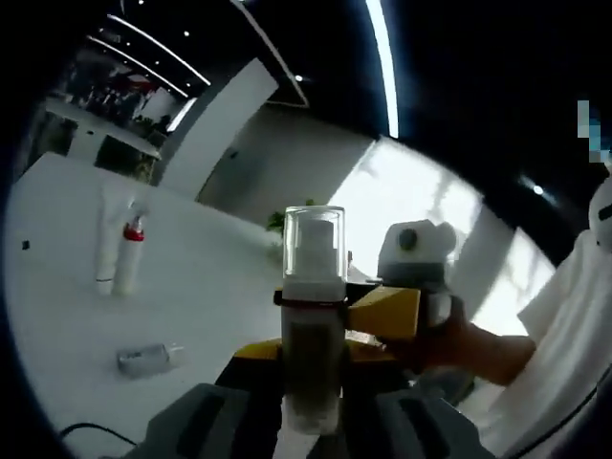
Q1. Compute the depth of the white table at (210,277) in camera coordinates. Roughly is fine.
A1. 52 cm.

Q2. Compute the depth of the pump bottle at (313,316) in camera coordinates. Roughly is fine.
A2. 9 cm.

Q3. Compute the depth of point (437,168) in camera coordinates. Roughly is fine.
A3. 215 cm.

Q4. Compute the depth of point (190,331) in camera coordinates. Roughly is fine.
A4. 31 cm.

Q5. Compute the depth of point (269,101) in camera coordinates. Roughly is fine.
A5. 290 cm.

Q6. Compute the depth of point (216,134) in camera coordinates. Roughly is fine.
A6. 208 cm.

